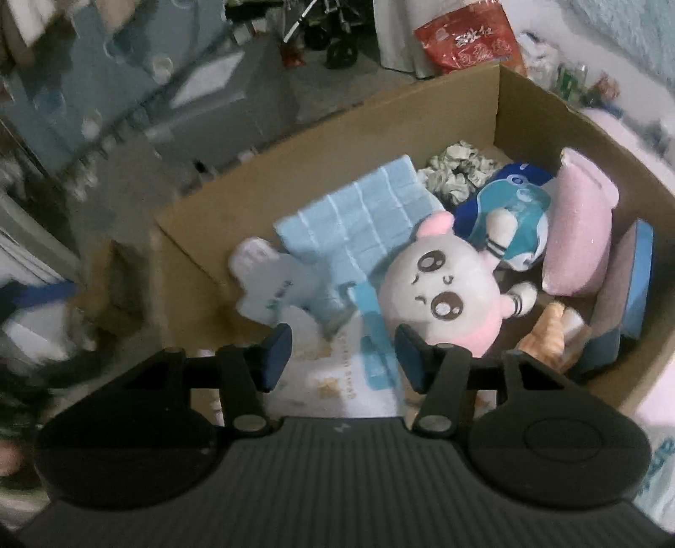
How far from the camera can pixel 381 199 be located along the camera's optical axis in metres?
0.275

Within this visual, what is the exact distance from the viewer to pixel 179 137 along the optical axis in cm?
83.9

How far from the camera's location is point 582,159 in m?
0.201

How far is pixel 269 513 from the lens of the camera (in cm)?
3.4

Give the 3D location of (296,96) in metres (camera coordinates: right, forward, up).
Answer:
(-0.245, 1.486, 0.850)

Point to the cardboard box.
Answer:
[320, 168]

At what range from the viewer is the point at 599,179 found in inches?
7.70

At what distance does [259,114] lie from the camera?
2.889ft

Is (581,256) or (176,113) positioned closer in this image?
(581,256)

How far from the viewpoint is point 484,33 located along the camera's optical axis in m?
0.930

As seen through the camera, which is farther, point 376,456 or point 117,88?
point 117,88

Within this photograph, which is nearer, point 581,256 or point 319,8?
point 581,256

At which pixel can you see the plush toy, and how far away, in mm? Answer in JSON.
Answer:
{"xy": [443, 287], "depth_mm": 205}

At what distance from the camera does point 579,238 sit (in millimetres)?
185

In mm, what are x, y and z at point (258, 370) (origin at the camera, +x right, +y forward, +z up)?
(-25, 88, -34)

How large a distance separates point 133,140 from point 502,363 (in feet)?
8.594

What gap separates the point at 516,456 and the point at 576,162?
258 mm

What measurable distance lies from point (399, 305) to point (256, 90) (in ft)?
3.039

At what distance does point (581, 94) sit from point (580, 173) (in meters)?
1.479
